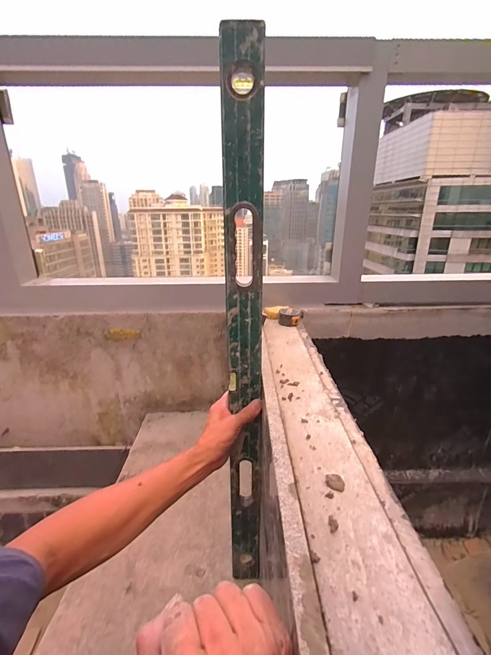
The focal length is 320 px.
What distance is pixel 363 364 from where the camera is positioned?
136.0 centimetres

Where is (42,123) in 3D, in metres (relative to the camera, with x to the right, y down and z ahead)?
(-0.808, -0.813, 1.261)

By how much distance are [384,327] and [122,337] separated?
1021 mm

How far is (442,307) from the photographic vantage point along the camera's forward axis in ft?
4.057

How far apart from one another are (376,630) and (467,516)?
170.3 cm

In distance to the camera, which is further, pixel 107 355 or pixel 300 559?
pixel 107 355

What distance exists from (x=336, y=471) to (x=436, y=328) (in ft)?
3.454

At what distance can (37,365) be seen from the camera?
4.202 ft

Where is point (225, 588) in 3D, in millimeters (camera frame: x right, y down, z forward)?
(-16, 206, 250)

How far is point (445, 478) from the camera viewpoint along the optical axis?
4.895 ft

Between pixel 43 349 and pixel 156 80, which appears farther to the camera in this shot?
pixel 156 80

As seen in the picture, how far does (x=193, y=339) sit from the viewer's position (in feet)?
4.086

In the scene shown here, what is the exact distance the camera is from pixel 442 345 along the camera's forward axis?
4.308 feet

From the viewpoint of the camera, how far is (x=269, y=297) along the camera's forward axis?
1276 mm

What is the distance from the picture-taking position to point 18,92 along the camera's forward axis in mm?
1123

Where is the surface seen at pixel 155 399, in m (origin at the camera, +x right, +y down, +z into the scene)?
(-0.384, 0.308, 1.348)

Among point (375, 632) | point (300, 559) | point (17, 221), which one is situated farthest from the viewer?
point (17, 221)

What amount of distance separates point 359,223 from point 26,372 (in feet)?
4.653

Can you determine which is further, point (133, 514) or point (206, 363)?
point (206, 363)

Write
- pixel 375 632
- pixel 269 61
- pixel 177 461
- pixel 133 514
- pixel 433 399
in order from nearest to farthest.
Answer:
pixel 375 632
pixel 133 514
pixel 177 461
pixel 269 61
pixel 433 399

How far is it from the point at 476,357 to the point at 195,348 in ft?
3.850

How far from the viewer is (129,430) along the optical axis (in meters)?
1.413

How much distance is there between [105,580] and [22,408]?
3.042 ft
